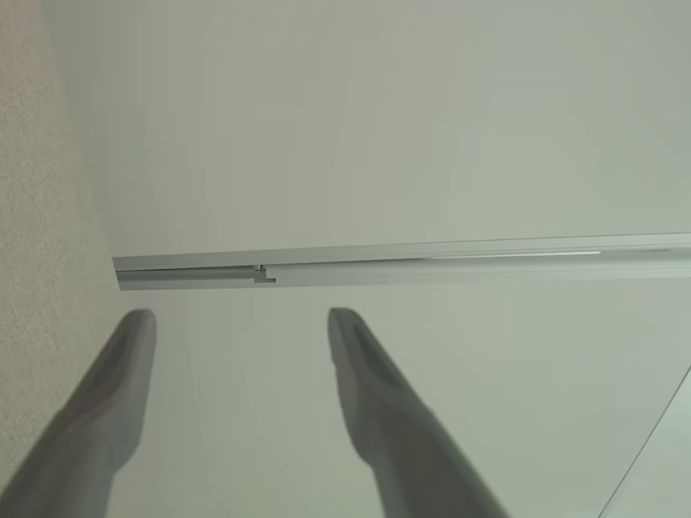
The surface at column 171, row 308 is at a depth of 74.3 cm.
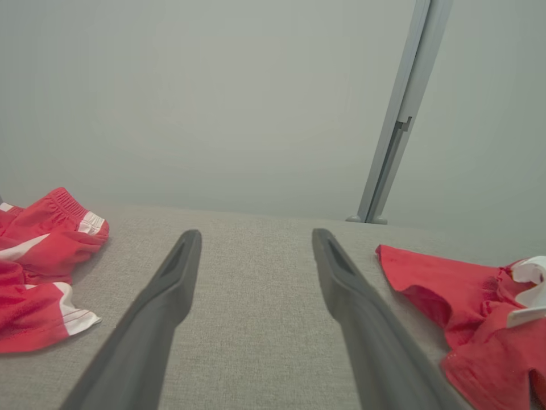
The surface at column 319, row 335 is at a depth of 22.7 cm.
